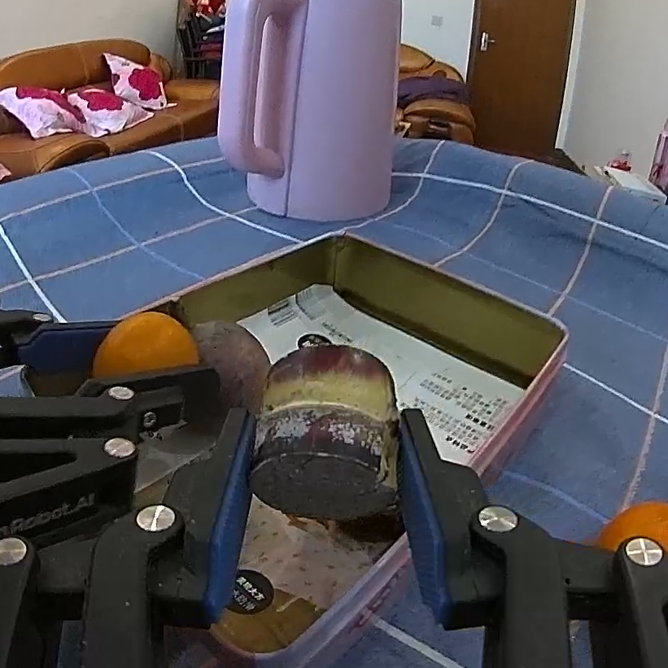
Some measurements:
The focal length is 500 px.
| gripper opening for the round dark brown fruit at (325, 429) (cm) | 3.0 |
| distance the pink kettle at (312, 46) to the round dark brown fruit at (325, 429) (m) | 0.338 |
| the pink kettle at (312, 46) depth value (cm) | 35.6 |
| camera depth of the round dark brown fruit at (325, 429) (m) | 0.097 |
